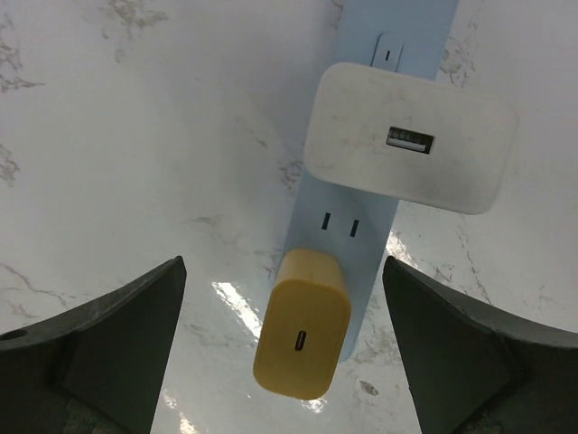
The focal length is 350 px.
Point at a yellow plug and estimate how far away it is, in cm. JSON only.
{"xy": [305, 323], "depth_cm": 11.7}
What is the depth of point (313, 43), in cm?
16.9
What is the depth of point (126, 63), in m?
0.174
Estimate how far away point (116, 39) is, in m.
0.173
